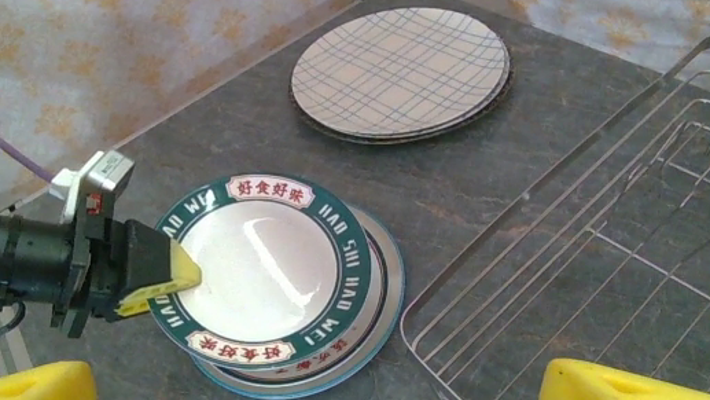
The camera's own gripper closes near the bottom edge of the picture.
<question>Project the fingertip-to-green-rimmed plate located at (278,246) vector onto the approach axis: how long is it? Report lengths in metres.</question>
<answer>0.315 m</answer>
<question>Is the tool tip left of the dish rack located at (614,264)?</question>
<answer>yes</answer>
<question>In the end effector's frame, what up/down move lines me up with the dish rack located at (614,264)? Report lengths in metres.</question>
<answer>0.186 m down</answer>
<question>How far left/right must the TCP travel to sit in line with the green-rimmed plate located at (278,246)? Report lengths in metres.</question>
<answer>0.032 m left</answer>
